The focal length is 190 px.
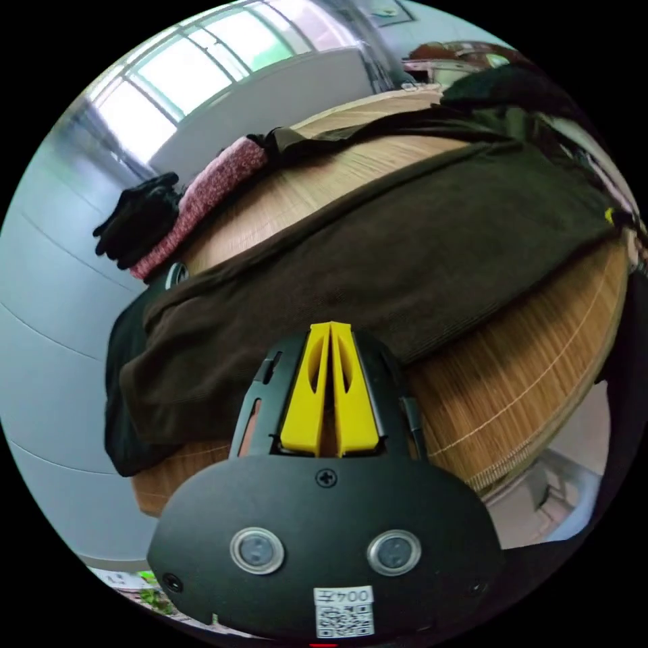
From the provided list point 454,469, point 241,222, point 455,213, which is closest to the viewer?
point 454,469

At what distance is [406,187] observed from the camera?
0.616 feet

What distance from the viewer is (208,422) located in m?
0.148

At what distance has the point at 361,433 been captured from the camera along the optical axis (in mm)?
64

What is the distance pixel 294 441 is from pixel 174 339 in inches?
8.22

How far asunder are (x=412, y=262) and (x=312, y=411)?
146 millimetres

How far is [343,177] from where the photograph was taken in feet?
0.870

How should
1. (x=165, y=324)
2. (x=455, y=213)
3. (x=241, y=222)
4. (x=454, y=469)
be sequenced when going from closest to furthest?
(x=454, y=469) → (x=455, y=213) → (x=165, y=324) → (x=241, y=222)

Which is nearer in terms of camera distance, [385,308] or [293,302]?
[385,308]

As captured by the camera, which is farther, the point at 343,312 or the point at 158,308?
the point at 158,308

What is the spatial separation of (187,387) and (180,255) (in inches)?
19.47

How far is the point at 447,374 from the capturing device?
0.391 ft

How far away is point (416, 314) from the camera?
13.2 cm

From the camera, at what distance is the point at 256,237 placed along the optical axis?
0.290 meters

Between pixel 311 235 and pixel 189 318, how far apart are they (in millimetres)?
185

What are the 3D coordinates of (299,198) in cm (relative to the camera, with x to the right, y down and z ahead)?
(-4.6, -23.1, 28.8)

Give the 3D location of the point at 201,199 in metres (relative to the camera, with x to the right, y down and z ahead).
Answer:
(-0.326, -0.342, 0.366)

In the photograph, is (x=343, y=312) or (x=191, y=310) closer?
(x=343, y=312)

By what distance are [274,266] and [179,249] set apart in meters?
0.459

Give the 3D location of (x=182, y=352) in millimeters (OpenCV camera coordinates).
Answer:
(-165, 26, 182)

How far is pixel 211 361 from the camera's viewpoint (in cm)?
18.2

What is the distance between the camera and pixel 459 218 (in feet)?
0.478

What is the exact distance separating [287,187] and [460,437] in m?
0.467
